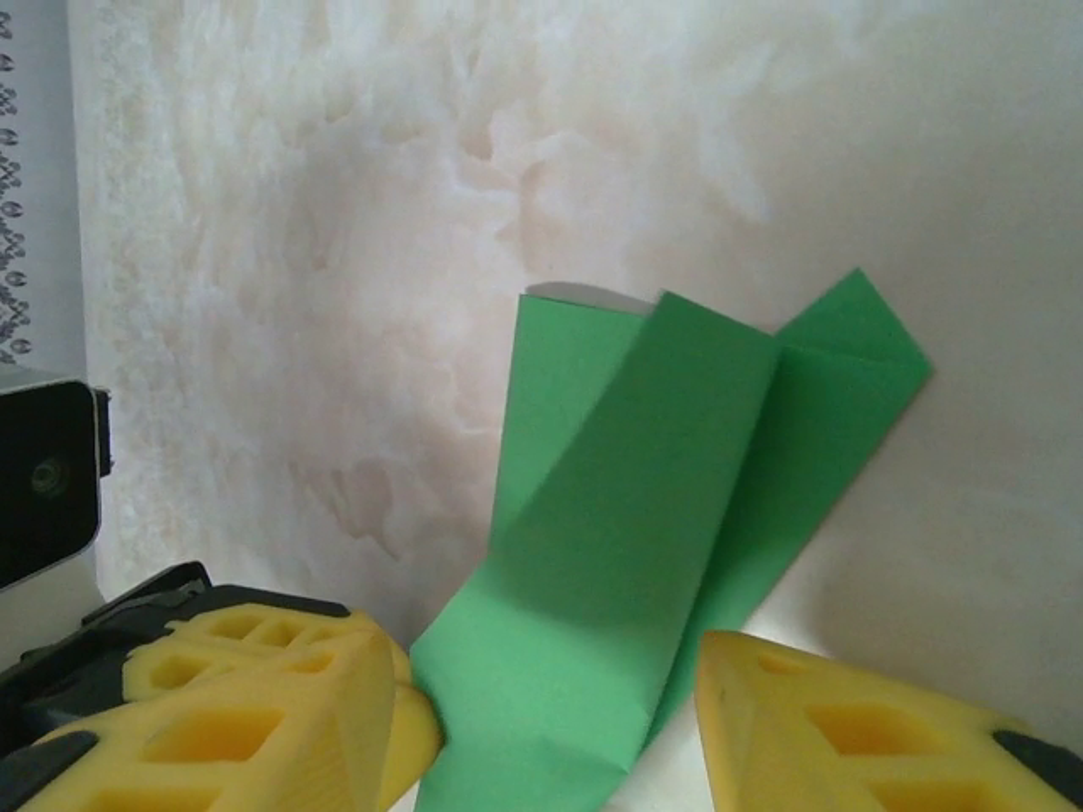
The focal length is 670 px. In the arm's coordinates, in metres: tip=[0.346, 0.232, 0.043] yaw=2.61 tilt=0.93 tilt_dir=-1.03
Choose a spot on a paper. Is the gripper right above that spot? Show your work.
Paper: pixel (559, 658)
Going straight down, the gripper lands at: (630, 633)
Offset right in the image ≈ -0.013 m
Offset up in the image ≈ -0.008 m
Image right, in the arm's axes = (cos(yaw), sin(yaw)) = (cos(2.61), sin(2.61)) = (-0.862, 0.507)
Image up, in the arm's axes = (-sin(yaw), cos(yaw)) = (-0.507, -0.862)
Move = offset right × image right + offset up × image up = -0.013 × (-0.862, 0.507) + (-0.008) × (-0.507, -0.862) = (0.015, 0.000) m
Goal = tip + move = (0.346, 0.232) + (0.015, 0.000) = (0.361, 0.232) m
Distance to move = √(0.015² + 0.000²) = 0.015 m
Lined up (within 0.02 m)? 0.015 < 0.02, so yes
